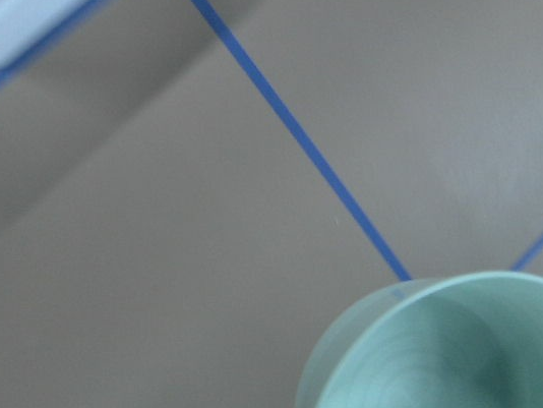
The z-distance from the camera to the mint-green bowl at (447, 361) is twenty-two centimetres.
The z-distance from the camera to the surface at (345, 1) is thirty-nine centimetres.
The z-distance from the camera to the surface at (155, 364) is thirty-eight centimetres.
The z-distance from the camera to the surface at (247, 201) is thirty-nine centimetres.
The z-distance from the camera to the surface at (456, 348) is twenty-two centimetres.
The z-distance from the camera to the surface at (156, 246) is thirty-seven centimetres.
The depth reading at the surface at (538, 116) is forty-six centimetres.
